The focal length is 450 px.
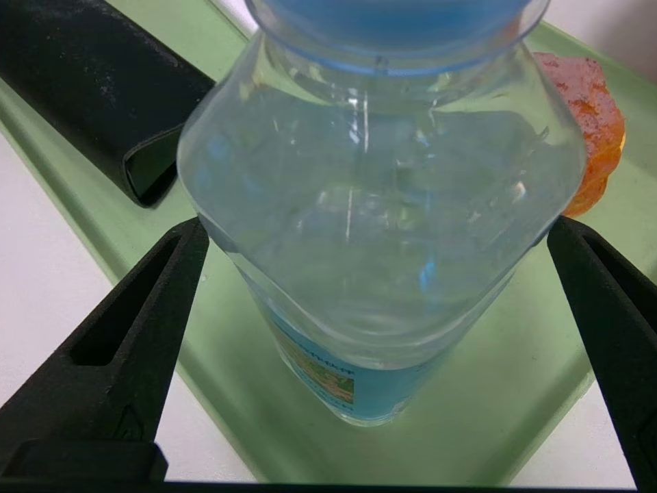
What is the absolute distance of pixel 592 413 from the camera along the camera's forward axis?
0.168 m

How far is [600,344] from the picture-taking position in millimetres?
91

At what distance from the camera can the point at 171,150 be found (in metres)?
0.202

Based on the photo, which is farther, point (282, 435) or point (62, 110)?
point (62, 110)

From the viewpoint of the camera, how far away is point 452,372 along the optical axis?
176 mm

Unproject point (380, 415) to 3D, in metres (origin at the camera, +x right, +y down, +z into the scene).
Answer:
(0.019, 0.063, 0.164)

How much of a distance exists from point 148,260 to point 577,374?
0.540 feet

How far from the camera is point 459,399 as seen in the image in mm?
171

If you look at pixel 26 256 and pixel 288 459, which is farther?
pixel 26 256

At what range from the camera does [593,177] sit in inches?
6.65

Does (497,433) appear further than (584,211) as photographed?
No

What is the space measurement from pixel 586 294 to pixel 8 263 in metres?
0.237

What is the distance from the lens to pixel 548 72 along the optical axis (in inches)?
6.81

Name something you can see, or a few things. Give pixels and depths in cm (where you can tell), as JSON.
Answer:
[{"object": "water bottle", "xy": [376, 206]}, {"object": "bun", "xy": [588, 103], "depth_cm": 16.7}]

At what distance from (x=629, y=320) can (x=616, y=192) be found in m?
0.160

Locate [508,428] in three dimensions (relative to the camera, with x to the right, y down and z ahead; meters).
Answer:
(0.068, 0.069, 0.166)

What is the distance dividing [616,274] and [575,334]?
0.102 meters

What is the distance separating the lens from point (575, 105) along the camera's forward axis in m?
0.165
